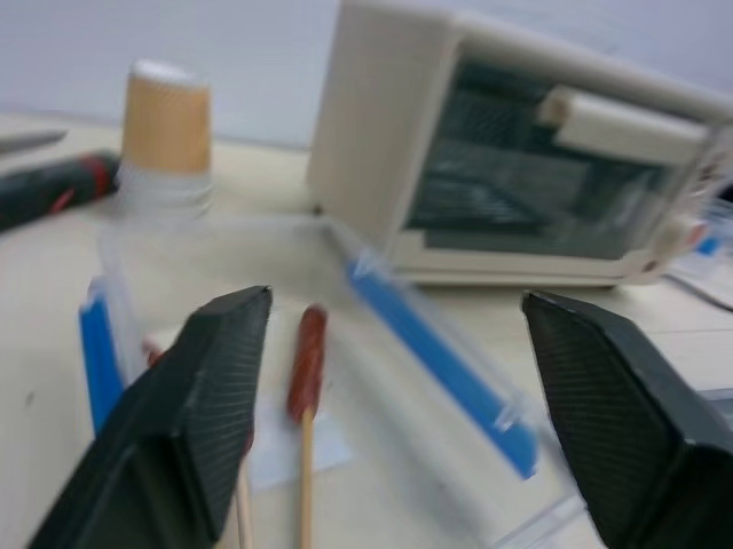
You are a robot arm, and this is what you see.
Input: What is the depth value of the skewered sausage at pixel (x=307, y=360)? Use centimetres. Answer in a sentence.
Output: From the viewpoint of this photo, the skewered sausage at pixel (x=307, y=360) is 23.5 centimeters away.
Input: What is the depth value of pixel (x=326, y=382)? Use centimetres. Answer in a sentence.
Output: From the viewpoint of this photo, pixel (x=326, y=382) is 24.0 centimeters away.
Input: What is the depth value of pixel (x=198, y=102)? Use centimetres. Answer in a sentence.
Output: From the viewpoint of this photo, pixel (x=198, y=102) is 31.3 centimeters away.
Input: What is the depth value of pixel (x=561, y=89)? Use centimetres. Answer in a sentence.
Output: From the viewpoint of this photo, pixel (x=561, y=89) is 28.8 centimeters away.
